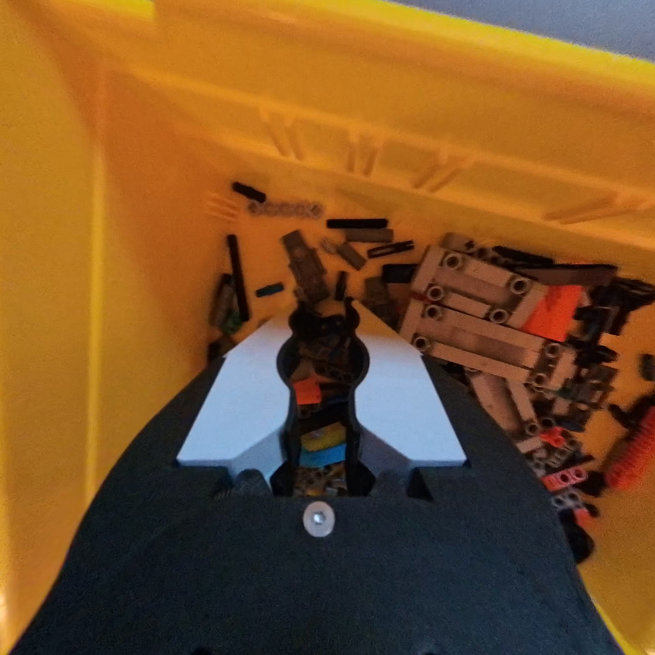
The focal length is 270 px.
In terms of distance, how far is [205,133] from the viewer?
0.094 m

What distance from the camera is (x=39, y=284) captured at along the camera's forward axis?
0.209 ft

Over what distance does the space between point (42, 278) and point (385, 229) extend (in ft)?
0.416

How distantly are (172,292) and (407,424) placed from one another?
0.338ft

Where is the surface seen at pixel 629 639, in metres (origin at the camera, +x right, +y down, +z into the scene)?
(0.171, 0.177, 0.156)

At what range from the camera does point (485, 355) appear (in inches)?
5.56

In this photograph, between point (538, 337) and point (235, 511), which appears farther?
point (538, 337)

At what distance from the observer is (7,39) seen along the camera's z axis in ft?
0.163

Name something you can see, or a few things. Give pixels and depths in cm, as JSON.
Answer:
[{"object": "orange block", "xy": [556, 311], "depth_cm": 13.6}, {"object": "yellow bin", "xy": [354, 106], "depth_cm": 6.3}]

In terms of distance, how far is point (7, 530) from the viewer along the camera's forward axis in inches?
2.90

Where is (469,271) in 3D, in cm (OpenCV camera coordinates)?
(6.5, -2.5, 12.5)

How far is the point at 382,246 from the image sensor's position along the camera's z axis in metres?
0.142

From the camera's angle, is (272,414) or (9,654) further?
(272,414)

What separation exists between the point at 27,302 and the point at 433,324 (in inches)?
5.53

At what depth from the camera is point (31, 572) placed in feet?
0.269

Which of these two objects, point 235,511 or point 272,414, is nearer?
point 235,511

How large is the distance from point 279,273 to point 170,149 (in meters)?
0.070

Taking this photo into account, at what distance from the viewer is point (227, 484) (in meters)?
0.063
